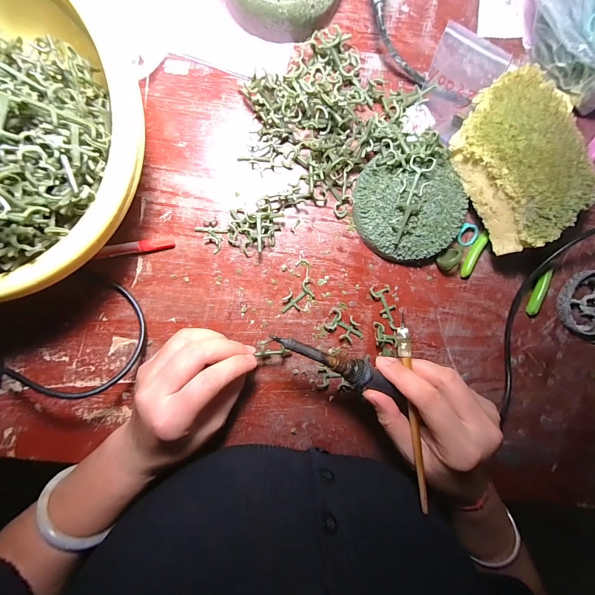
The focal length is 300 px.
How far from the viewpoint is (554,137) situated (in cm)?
24.5

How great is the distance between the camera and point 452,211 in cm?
27.3

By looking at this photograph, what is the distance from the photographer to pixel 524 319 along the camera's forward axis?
319mm

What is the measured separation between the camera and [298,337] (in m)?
0.292

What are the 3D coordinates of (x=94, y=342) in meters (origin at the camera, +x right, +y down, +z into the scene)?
(-0.185, 0.041, 0.270)

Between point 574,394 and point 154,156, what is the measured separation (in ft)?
1.666

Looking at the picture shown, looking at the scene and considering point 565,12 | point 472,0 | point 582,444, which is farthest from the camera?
point 582,444

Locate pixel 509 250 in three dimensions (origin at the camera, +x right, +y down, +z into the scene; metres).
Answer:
(0.190, -0.043, 0.266)

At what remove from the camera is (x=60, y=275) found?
7.42 inches

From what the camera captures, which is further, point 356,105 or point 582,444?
point 582,444

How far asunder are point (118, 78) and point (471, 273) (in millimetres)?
330

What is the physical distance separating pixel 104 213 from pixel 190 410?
0.460 feet

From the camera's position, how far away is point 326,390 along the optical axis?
30.1 cm

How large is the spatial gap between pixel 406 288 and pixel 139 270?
0.842 ft

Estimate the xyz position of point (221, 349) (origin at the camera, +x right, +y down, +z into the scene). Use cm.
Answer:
(-5.9, 4.1, 23.1)

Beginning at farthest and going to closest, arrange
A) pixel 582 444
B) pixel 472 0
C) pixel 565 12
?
pixel 582 444 > pixel 472 0 > pixel 565 12

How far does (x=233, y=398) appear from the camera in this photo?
25.4cm

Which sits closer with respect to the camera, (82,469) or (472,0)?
(82,469)

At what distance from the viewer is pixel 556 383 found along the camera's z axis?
0.335 m

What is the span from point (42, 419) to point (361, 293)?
32.0 cm

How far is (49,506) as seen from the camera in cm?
24.1

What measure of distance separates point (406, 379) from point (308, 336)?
0.334ft

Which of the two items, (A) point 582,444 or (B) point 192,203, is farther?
(A) point 582,444
